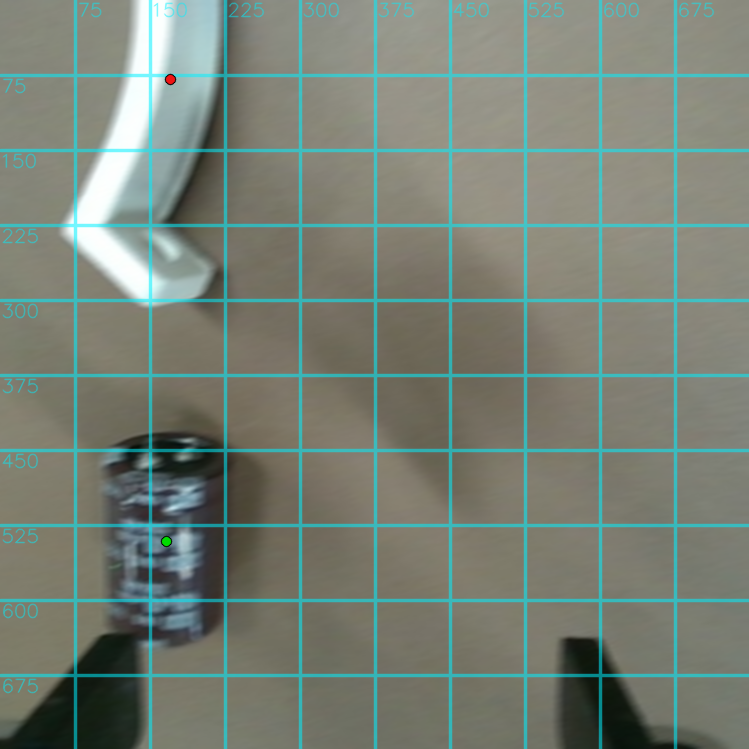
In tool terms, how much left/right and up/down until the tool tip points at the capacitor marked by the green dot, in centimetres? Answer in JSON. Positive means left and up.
{"left_cm": 4.5, "up_cm": 2.4}
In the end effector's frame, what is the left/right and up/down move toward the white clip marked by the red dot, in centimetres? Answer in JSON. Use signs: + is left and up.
{"left_cm": 3.6, "up_cm": 12.5}
